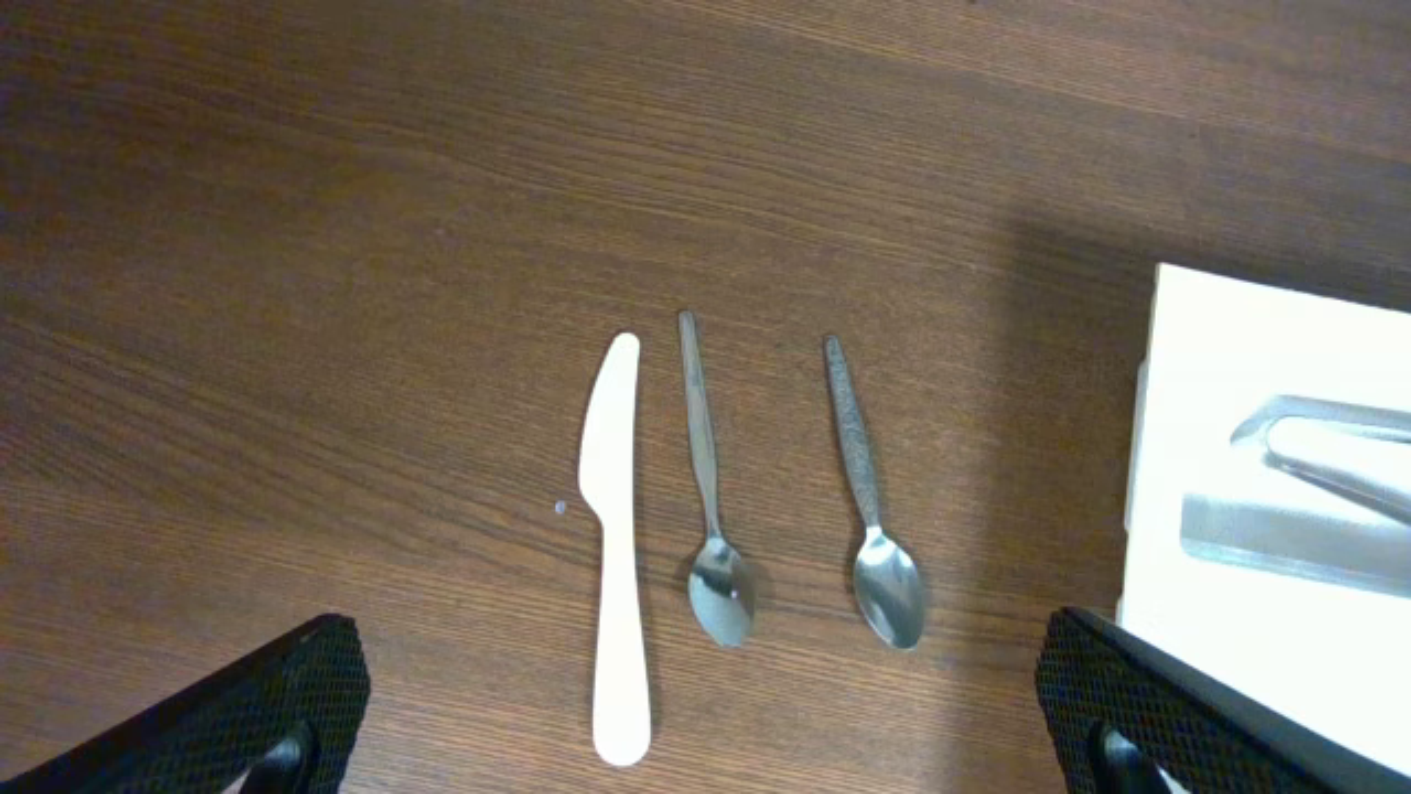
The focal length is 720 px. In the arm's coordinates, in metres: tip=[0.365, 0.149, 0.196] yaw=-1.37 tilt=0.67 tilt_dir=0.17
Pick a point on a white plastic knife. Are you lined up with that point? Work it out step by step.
White plastic knife: pixel (616, 550)
Where the gripper would land if it went straight down: (694, 585)
Error right in the picture ≈ -0.032 m
Error up in the picture ≈ 0.014 m
Picture right, in the arm's axes = (cos(yaw), sin(yaw)) = (cos(-1.37), sin(-1.37)) = (0.199, -0.980)
Picture up, in the arm's axes = (-sin(yaw), cos(yaw)) = (0.980, 0.199)
Move = error right × picture right + error up × picture up = -0.032 × (0.199, -0.980) + 0.014 × (0.980, 0.199) = (0.007, 0.034) m
New position = tip + move = (0.365, 0.149) + (0.007, 0.034) = (0.372, 0.183) m
Distance to move = √(0.007² + 0.034²) = 0.035 m
Lined up (within 0.02 m)? 0.035 ≥ 0.02, so no
